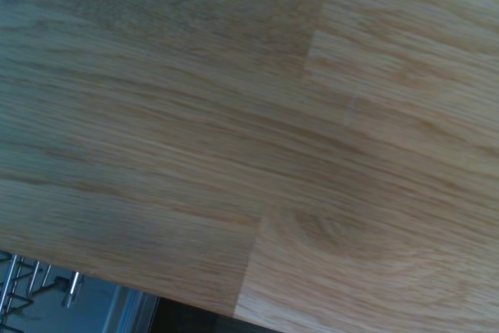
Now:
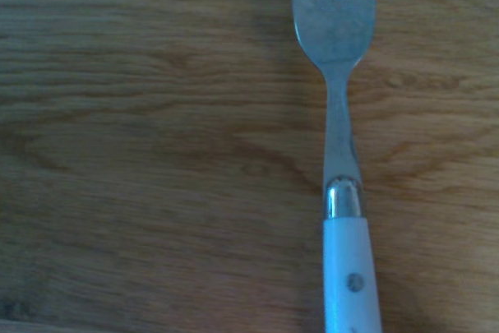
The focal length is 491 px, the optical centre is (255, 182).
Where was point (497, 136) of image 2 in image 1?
out of view
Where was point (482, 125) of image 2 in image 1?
out of view
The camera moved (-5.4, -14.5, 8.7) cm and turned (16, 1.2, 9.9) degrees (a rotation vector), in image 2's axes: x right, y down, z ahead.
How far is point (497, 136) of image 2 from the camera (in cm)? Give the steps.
Same point in image 1: out of view, so can't triangulate
Estimated depth ~ 16.1 cm
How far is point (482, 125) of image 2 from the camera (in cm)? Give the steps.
Same point in image 1: out of view, so can't triangulate
Estimated depth ~ 16.2 cm
